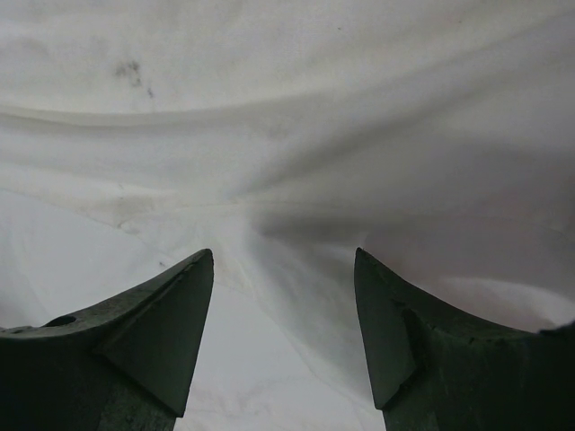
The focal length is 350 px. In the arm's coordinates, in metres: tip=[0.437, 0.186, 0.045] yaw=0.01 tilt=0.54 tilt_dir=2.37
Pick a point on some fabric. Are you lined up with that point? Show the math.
Fabric: at (278, 135)
Spot straight below the gripper: (306, 226)
Error right in the picture: about -0.013 m
Error up in the picture: about 0.043 m
Picture right, in the arm's axes = (cos(yaw), sin(yaw)) = (cos(0.01), sin(0.01)) = (1.000, 0.010)
Picture up, in the arm's axes = (-sin(yaw), cos(yaw)) = (-0.010, 1.000)
Move = error right * picture right + error up * picture up = -0.013 * (1.000, 0.010) + 0.043 * (-0.010, 1.000) = (-0.013, 0.043) m
Target = tip + move = (0.437, 0.186) + (-0.013, 0.043) = (0.424, 0.229) m
Length of the move = sqrt((-0.013)^2 + 0.043^2) = 0.045 m
Lined up (within 0.02 m)? 0.045 >= 0.02, so no
